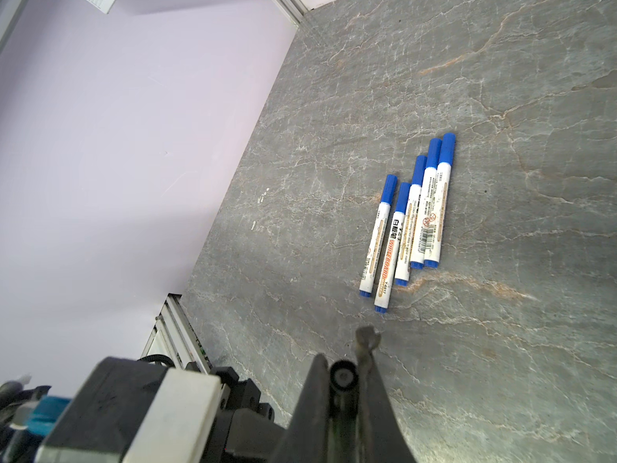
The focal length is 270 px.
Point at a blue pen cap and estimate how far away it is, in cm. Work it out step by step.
Pixel: (448, 140)
Edge pixels: (445, 162), (450, 132)
Apparent size = √((450 − 445)² + (162 − 132)²) = 30 px
True size ≈ 3.2 cm
Distance from the camera = focal length × true size / apparent size = 270 × 3.2 / 30 = 28.8 cm
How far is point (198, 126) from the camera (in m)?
0.578
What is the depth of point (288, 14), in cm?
64.6
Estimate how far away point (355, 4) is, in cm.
50.7
